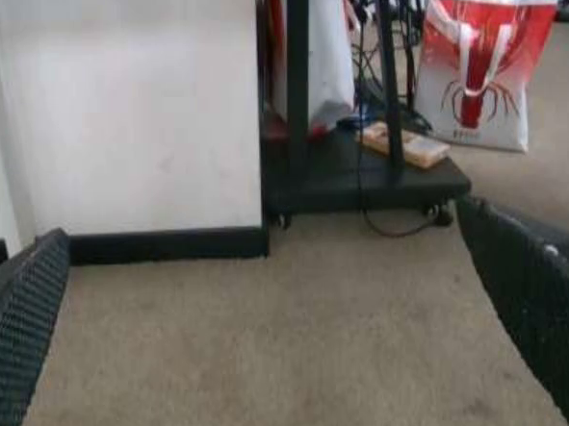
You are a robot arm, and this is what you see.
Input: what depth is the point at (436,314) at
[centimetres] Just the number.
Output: 79.4
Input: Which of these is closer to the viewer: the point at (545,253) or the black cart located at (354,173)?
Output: point at (545,253)
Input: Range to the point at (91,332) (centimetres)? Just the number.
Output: 74.2
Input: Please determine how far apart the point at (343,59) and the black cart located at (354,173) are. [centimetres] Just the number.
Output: 19.5
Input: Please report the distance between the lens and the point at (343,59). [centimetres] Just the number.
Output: 104.9
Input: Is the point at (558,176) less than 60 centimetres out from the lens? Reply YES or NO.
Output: NO
